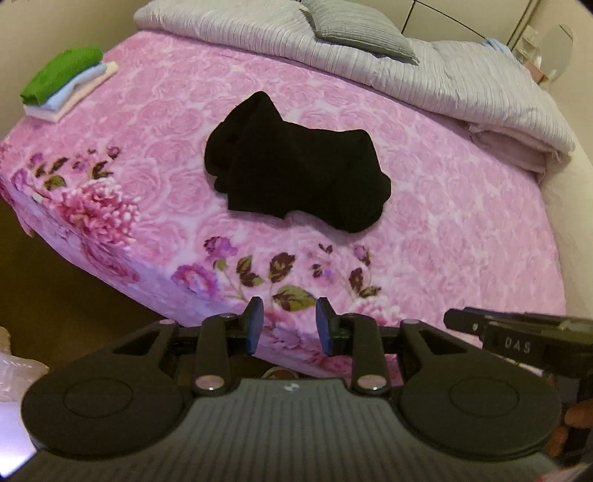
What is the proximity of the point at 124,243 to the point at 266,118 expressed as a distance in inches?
14.03

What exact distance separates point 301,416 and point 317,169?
476 mm

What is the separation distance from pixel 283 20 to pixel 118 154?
2.705 ft

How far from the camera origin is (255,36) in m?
0.810

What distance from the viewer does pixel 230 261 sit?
0.486 meters

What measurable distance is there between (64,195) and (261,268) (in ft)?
1.608

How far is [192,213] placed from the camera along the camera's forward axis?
517 millimetres

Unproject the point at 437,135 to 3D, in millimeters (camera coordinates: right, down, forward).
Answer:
(504, -349, 813)

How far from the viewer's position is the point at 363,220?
20.56 inches

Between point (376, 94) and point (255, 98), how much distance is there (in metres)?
0.587

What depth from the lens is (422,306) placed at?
497 millimetres

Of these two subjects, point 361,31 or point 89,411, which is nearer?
point 89,411

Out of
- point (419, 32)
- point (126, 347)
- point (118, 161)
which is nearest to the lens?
point (126, 347)

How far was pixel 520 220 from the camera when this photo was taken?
699mm

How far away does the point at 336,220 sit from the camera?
520 mm

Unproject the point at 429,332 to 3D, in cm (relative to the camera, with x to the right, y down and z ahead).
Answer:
(4.7, 3.2, 8.2)

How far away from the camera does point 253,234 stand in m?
0.518

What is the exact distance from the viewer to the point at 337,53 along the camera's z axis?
2.631 feet

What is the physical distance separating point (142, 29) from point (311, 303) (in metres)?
1.388

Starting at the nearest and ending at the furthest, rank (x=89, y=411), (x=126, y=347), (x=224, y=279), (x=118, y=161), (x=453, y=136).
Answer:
1. (x=89, y=411)
2. (x=126, y=347)
3. (x=224, y=279)
4. (x=118, y=161)
5. (x=453, y=136)

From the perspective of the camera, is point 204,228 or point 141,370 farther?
point 204,228

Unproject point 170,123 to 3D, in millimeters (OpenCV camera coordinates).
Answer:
(-315, -297, 635)

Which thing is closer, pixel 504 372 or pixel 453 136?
pixel 504 372
